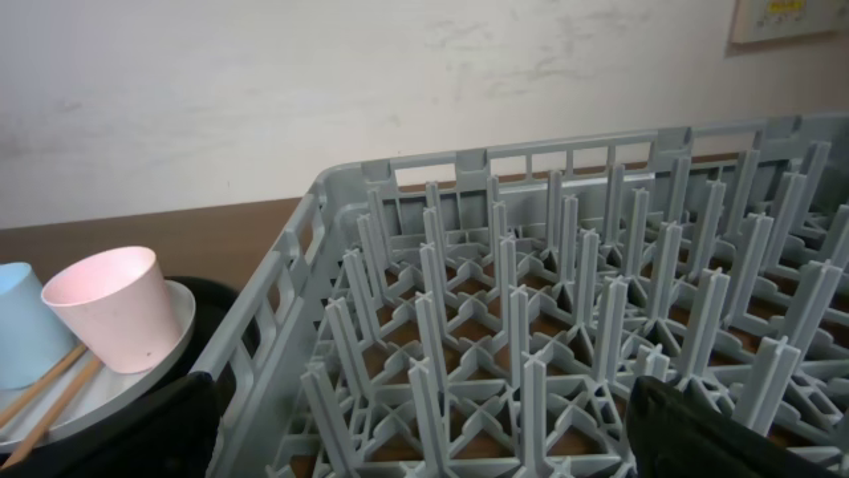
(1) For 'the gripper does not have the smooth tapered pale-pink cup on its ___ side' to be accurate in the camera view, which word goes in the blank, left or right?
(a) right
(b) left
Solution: a
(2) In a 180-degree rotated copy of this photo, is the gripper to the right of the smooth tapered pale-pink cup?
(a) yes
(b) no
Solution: b
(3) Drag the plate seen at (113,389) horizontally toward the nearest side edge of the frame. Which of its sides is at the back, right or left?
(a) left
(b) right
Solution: b
